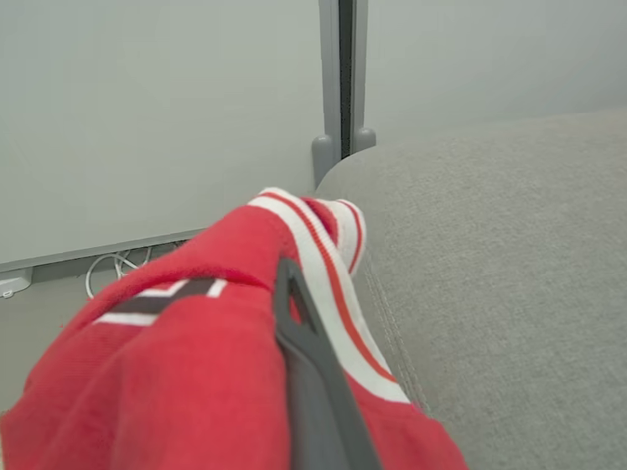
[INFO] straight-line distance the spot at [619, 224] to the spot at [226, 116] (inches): 23
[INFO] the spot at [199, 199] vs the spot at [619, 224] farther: spot at [199, 199]
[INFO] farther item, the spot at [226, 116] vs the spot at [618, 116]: spot at [226, 116]
